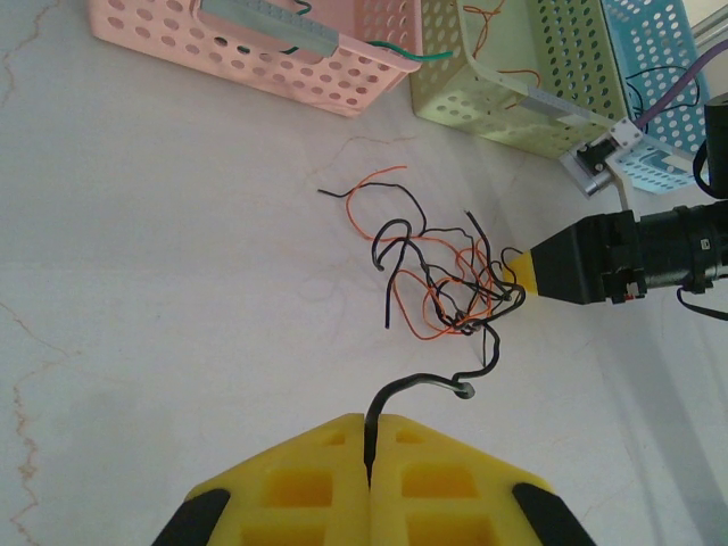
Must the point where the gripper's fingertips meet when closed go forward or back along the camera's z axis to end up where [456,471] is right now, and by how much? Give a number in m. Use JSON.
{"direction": "back", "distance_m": 0.022}

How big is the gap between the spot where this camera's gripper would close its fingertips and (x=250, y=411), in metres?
0.195

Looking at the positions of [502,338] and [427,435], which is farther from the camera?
[502,338]

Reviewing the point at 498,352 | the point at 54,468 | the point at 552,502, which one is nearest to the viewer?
the point at 552,502

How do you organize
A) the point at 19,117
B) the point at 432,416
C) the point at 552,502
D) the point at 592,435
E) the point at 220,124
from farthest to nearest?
the point at 592,435 → the point at 432,416 → the point at 220,124 → the point at 19,117 → the point at 552,502

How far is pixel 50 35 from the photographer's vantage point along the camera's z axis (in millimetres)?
269

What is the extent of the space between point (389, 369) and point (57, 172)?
0.791ft

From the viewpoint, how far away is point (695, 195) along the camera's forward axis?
2.135ft

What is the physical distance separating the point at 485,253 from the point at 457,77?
0.150 metres

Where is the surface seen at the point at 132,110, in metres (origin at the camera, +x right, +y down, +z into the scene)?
(-0.147, -0.103, 0.281)

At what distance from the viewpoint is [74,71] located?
27.0 cm

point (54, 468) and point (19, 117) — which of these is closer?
point (54, 468)

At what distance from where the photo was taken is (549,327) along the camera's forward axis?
419 millimetres

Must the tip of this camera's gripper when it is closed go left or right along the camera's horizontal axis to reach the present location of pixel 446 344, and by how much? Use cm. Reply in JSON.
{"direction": "right", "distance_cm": 6.3}

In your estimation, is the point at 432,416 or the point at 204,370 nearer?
the point at 204,370

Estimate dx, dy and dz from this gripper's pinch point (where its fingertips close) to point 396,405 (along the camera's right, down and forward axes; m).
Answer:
(0.021, 0.060, 0.224)

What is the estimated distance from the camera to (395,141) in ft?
1.265

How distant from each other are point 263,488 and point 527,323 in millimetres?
375

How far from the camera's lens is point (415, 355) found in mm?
337

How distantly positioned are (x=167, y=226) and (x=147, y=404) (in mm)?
105

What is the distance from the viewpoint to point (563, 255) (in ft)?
1.069

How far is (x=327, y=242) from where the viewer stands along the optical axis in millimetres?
326

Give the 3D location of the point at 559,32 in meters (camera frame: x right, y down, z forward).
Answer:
(0.223, -0.276, 0.508)

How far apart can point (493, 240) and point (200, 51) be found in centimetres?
28.1

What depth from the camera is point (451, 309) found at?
365mm

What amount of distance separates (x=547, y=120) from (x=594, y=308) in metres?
0.198

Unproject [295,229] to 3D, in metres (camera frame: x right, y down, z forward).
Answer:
(-0.049, -0.030, 0.316)
